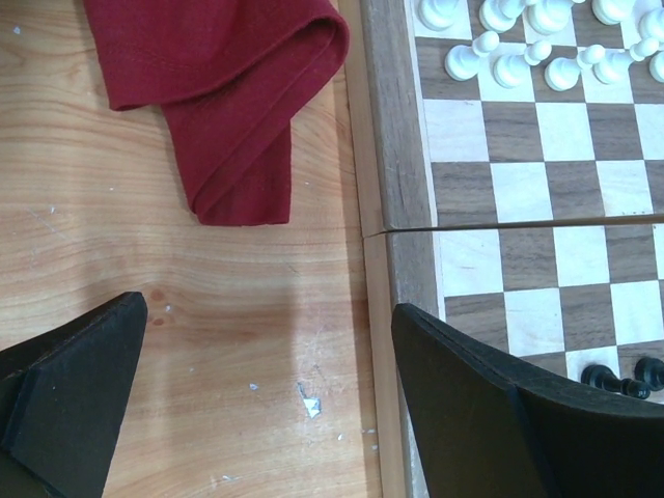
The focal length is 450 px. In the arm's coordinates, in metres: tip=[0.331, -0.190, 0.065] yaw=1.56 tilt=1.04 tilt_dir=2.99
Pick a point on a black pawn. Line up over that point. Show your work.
Black pawn: pixel (599, 376)
Where the gripper would land: (241, 311)
Offset right in the image ≈ 0.161 m
Offset up in the image ≈ -0.027 m
Image right, in the arm's axes = (cos(yaw), sin(yaw)) = (cos(1.56), sin(1.56)) = (0.011, 1.000)
Image up, in the arm's axes = (-sin(yaw), cos(yaw)) = (-1.000, 0.011)
Move = offset right × image right + offset up × image up = 0.161 × (0.011, 1.000) + (-0.027) × (-1.000, 0.011) = (0.029, 0.161) m
Target = tip + move = (0.331, -0.190) + (0.029, 0.161) = (0.360, -0.029) m
Length of the move = √(0.029² + 0.161²) = 0.164 m
Already lined up (within 0.02 m)? 0.164 ≥ 0.02, so no
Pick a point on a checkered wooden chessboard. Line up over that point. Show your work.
Checkered wooden chessboard: pixel (544, 155)
Where the gripper would land: (241, 311)
Offset right in the image ≈ 0.139 m
Offset up in the image ≈ 0.077 m
Image right, in the arm's axes = (cos(yaw), sin(yaw)) = (cos(1.56), sin(1.56)) = (0.011, 1.000)
Image up, in the arm's axes = (-sin(yaw), cos(yaw)) = (-1.000, 0.011)
Move = offset right × image right + offset up × image up = 0.139 × (0.011, 1.000) + 0.077 × (-1.000, 0.011) = (-0.075, 0.140) m
Target = tip + move = (0.331, -0.190) + (-0.075, 0.140) = (0.256, -0.050) m
Length of the move = √((-0.075)² + 0.140²) = 0.159 m
Already lined up (within 0.02 m)? 0.159 ≥ 0.02, so no
